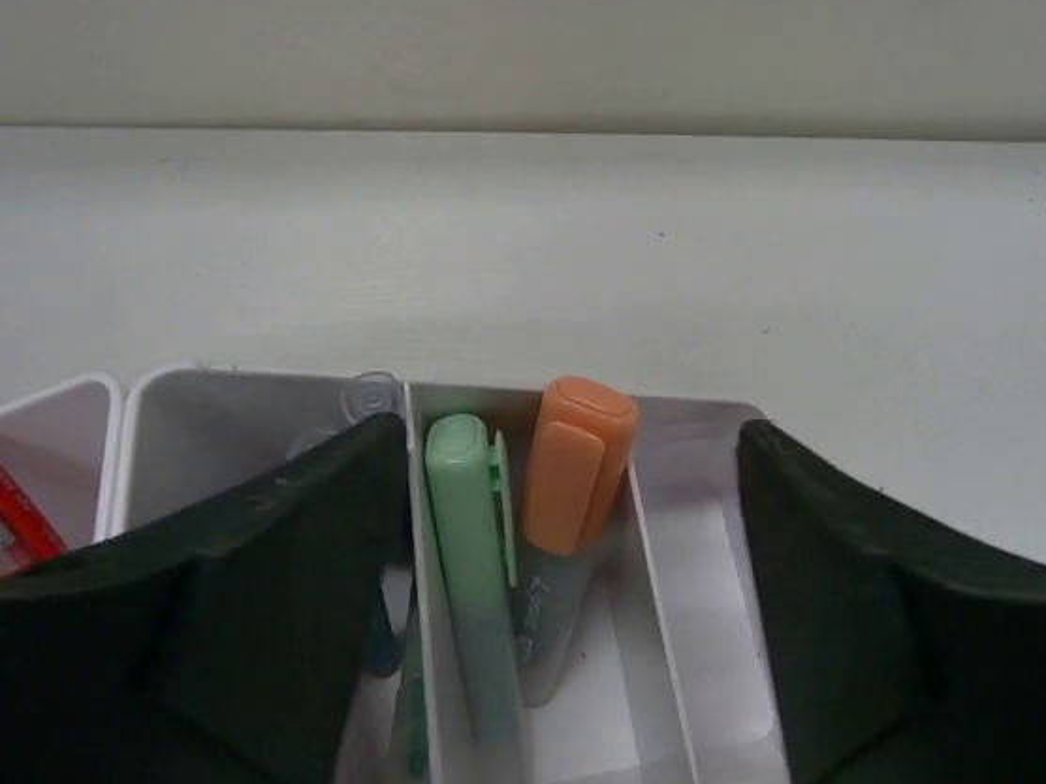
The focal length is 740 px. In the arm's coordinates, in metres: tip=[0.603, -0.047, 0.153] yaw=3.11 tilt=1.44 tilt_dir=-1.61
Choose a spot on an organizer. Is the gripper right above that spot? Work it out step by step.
Organizer: pixel (663, 704)
Spot straight below the gripper: (561, 473)
Gap right in the image ≈ 0.025 m
Gap up in the image ≈ -0.045 m
Image right, in the arm's axes = (cos(yaw), sin(yaw)) = (cos(3.11), sin(3.11)) = (-1.000, 0.032)
Image up, in the arm's axes = (-sin(yaw), cos(yaw)) = (-0.032, -1.000)
Move = gap right × image right + gap up × image up = 0.025 × (-1.000, 0.032) + (-0.045) × (-0.032, -1.000) = (-0.024, 0.046) m
New position = tip + move = (0.603, -0.047) + (-0.024, 0.046) = (0.579, -0.001) m
Distance to move = √((-0.024)² + 0.046²) = 0.052 m
Lined up (within 0.02 m)? 0.052 ≥ 0.02, so no
